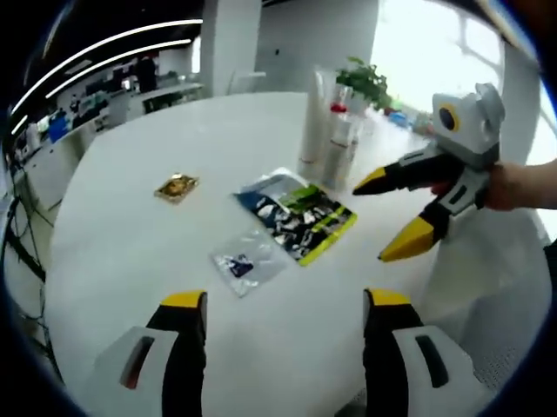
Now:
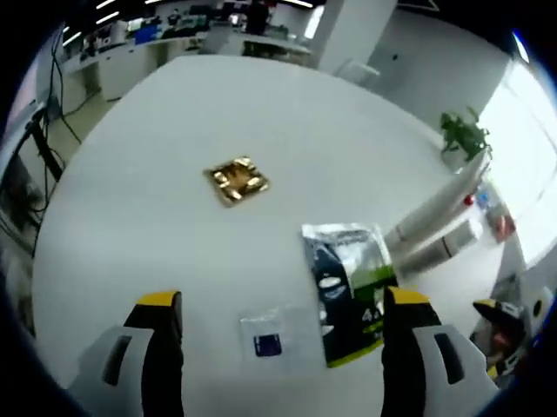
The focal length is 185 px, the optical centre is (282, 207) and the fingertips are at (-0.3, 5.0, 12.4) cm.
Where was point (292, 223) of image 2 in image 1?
[224, 192]
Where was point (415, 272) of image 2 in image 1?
[333, 177]
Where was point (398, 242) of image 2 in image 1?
[306, 167]
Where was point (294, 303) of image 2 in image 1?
[245, 232]
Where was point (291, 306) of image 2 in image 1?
[244, 234]
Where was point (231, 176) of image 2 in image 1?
[172, 187]
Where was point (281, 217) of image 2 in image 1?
[215, 193]
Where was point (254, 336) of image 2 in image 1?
[227, 263]
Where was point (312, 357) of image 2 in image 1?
[282, 262]
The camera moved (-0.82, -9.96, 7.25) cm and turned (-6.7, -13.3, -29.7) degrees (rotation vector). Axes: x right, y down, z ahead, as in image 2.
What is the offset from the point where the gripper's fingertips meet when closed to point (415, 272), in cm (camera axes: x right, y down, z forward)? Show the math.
Same point in image 1: (333, 177)
Lens distortion: too large to triangulate
Depth: about 18.4 cm
Right of the camera: about 17.3 cm
Down from the camera: about 8.4 cm
From the fingertips = (right, down, depth) - fingertips = (17.3, 8.4, 18.4) - (-0.3, 5.0, 12.4) = (17.6, 3.4, 6.0) cm
If I closed now, would that point be between the fingertips? no
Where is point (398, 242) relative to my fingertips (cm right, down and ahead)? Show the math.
Same point in image 1: (306, 167)
Lens distortion: too large to triangulate
Depth: about 20.5 cm
Right of the camera: about 15.1 cm
Down from the camera: about 4.6 cm
From the fingertips = (right, down, depth) - fingertips = (15.1, 4.6, 20.5) - (-0.3, 5.0, 12.4) = (15.4, -0.4, 8.1) cm
If I closed now, would that point be between the fingertips? no
